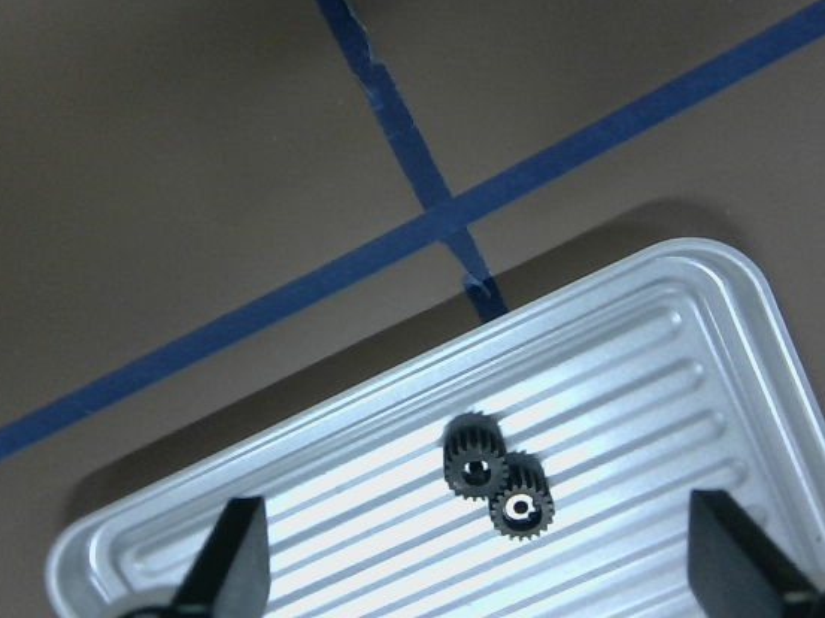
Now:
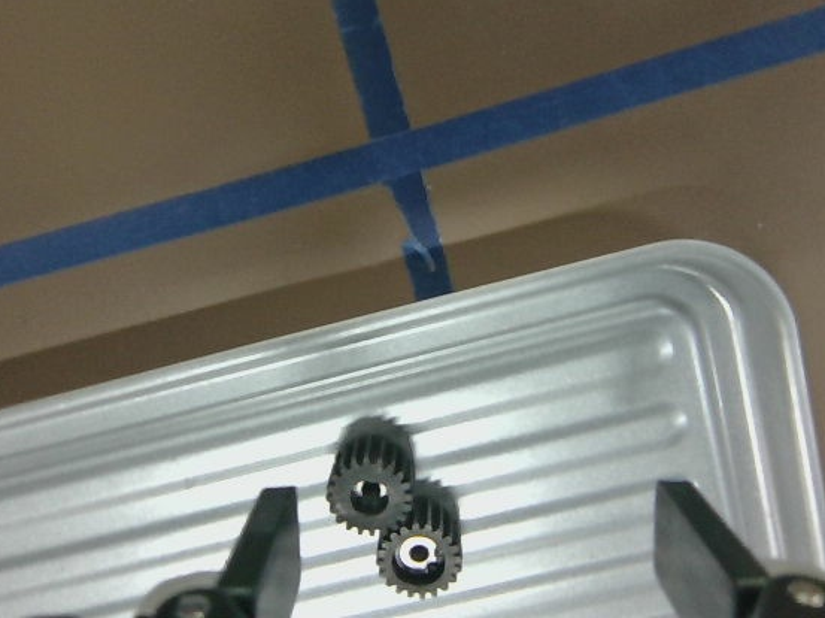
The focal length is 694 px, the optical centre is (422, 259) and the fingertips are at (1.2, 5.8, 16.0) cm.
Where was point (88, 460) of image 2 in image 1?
[261, 487]
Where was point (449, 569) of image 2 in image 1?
[546, 514]
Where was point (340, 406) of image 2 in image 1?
[440, 410]
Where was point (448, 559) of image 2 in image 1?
[543, 507]
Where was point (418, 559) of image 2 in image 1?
[521, 511]
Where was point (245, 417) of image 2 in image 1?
[371, 432]
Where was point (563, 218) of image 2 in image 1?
[578, 239]
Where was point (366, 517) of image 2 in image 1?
[477, 487]
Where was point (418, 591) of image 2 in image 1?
[526, 535]
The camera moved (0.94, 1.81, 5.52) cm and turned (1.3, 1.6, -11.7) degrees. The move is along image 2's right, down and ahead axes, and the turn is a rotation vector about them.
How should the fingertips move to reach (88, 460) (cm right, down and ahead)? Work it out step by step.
Match in image 1: (261, 487)
Lens distortion: small
Without the rotation = (261, 487) rotated by (-1.3, -1.6, 11.7) degrees = (194, 466)
Parallax in x = 194 - 88 = 106 px
Pixels from centre = 194 - 422 = -228 px
Depth = (focal length · move right - pixels from centre · move ahead) / parallax = (694 · 0.94 - (-228) · 5.52) / 106 = (652.36 - (-1258.56)) / 106 = 1910.92 / 106 = 18.0 cm
Right of the camera = (x - centre x) · depth / focal length = (88 - 422) · 18.0 / 694 = -8.7 cm
Down from the camera = (y - centre y) · depth / focal length = (460 - 259) · 18.0 / 694 = 5.2 cm
Offset = (right, down, depth) - fingertips = (-8.7, 5.2, 18.0) - (1.2, 5.8, 16.0) = (-9.9, -0.6, 2.0) cm
Would closing now pinch that exact spot? no
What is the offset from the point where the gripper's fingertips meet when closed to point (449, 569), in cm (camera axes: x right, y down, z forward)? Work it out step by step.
Match in image 1: (546, 514)
Lens distortion: small
Without the rotation = (546, 514) rotated by (-1.3, -1.6, 11.7) degrees = (471, 549)
Parallax in x = 471 - 449 = 22 px
Pixels from centre = 471 - 422 = 49 px
Depth = (focal length · move right - pixels from centre · move ahead) / parallax = (694 · 0.94 - 49 · 5.52) / 22 = (652.36 - 270.48) / 22 = 381.88 / 22 = 17.4 cm
Right of the camera = (x - centre x) · depth / focal length = (449 - 422) · 17.4 / 694 = 0.7 cm
Down from the camera = (y - centre y) · depth / focal length = (569 - 259) · 17.4 / 694 = 7.8 cm
Offset = (right, down, depth) - fingertips = (0.7, 7.8, 17.4) - (1.2, 5.8, 16.0) = (-0.5, 2.0, 1.4) cm
Would closing now pinch that exact spot? no
